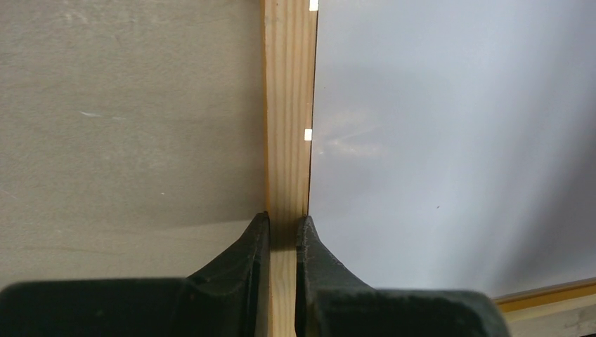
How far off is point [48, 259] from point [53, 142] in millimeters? Roughly 61 mm.
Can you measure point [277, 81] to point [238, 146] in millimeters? Roughly 34 mm.
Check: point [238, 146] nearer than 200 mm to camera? Yep.
